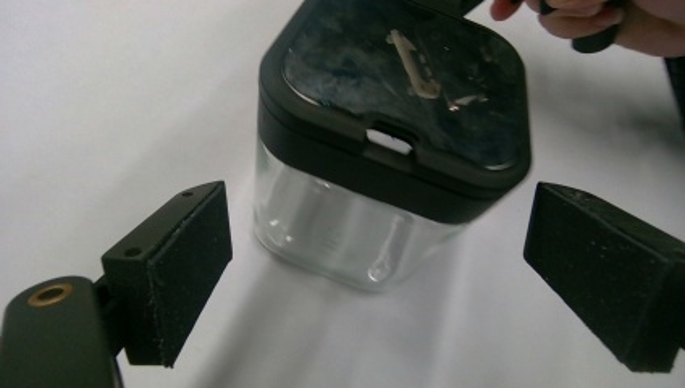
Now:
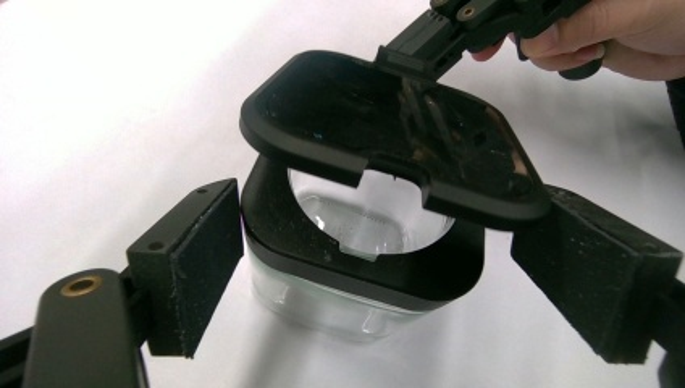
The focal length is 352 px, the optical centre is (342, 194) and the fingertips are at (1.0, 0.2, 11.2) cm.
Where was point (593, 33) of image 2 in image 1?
out of view
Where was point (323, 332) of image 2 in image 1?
[327, 278]
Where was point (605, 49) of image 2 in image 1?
[624, 14]
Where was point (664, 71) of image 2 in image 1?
[677, 47]
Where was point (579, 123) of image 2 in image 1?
[585, 108]
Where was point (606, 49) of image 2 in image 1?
[625, 14]
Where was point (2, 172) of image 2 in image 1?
out of view
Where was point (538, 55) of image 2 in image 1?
[557, 14]
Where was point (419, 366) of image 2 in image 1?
[426, 322]
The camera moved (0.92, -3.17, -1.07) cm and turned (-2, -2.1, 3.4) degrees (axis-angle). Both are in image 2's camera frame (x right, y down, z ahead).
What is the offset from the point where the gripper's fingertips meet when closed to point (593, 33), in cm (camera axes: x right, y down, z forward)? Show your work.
Same point in image 1: out of view, so can't triangulate
Estimated depth ≈ 16.9 cm
Right of the camera ≈ 12.2 cm
Down from the camera ≈ -7.8 cm
Offset = (right, down, depth) - fingertips = (12.2, -7.8, 16.9) - (1.0, 0.2, 11.2) = (11.2, -8.0, 5.7) cm
Between the fingers? no
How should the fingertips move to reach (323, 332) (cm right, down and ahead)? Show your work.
Same point in image 1: (327, 278)
Lens distortion: small
Corrected for the turn = (327, 278) rotated by (2, 2.1, -3.4) degrees = (345, 265)
Parallax in y = 265 - 332 = -67 px
Pixels from centre = 265 - 194 = 71 px
Depth = (focal length * move down - pixels from centre * move ahead) / parallax = (352 * (-3.17) - 71 * (-1.07)) / (-67) = (-1115.84 - (-75.97)) / (-67) = -1039.87 / (-67) = 15.5 cm
Right of the camera = (x - centre x) * depth / focal length = (323 - 342) * 15.5 / 352 = -0.8 cm
Down from the camera = (y - centre y) * depth / focal length = (332 - 194) * 15.5 / 352 = 6.1 cm
Offset = (right, down, depth) - fingertips = (-0.8, 6.1, 15.5) - (1.0, 0.2, 11.2) = (-1.8, 5.9, 4.3) cm
Between the fingers? no
